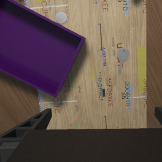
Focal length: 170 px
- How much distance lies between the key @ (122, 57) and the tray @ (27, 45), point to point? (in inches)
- Around 8.4 inches.
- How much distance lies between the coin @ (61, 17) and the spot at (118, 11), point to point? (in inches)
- Around 4.8 inches.
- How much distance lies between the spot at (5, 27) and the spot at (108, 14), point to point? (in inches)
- Around 8.9 inches.
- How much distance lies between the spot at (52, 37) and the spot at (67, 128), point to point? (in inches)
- Around 8.8 inches.
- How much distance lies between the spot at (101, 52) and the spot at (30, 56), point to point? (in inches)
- Around 6.4 inches.
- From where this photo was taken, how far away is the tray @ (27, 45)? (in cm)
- Around 38.5 centimetres.
